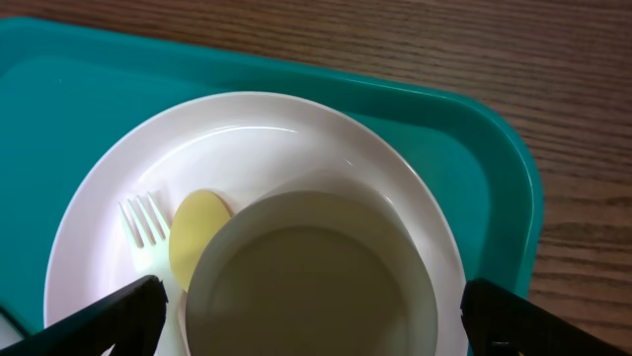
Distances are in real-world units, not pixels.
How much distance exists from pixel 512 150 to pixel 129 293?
0.145 m

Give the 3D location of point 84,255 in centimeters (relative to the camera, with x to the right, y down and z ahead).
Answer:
(-11.0, 3.8, 15.3)

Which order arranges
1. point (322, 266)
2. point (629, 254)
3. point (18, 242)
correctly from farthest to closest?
point (18, 242) → point (629, 254) → point (322, 266)

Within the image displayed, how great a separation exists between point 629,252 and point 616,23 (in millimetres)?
105

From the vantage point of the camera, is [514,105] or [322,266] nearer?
[322,266]

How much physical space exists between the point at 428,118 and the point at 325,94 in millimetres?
49

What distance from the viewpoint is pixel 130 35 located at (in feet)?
0.576

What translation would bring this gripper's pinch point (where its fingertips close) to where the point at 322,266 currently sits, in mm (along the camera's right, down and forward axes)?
(2, -16, -28)

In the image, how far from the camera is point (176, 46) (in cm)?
15.6

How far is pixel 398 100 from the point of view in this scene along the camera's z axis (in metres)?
0.144

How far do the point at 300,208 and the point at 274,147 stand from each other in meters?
0.083

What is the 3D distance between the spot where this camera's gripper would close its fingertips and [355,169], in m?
0.063

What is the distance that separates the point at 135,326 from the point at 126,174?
0.095 m

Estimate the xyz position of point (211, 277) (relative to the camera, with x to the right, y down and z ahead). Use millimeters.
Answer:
(-23, 22, 71)

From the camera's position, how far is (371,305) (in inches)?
2.58

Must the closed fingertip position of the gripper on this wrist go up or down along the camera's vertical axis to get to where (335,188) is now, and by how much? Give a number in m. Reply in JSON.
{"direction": "up", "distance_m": 0.030}

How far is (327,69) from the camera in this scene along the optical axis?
0.148 m

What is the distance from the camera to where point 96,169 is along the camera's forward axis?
14.7 centimetres

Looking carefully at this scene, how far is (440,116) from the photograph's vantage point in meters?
0.143

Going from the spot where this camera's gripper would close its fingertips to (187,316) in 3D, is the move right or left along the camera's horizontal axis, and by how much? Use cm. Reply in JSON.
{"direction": "left", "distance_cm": 2.9}

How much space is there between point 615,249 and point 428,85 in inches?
4.42

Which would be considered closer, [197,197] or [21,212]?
[197,197]

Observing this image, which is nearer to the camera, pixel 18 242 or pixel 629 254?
pixel 629 254

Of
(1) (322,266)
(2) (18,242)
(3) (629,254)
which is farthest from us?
(2) (18,242)

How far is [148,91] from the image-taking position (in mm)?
169

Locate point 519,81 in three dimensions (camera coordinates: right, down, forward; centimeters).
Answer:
(9.8, -4.5, 15.1)

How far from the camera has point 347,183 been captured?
0.467ft
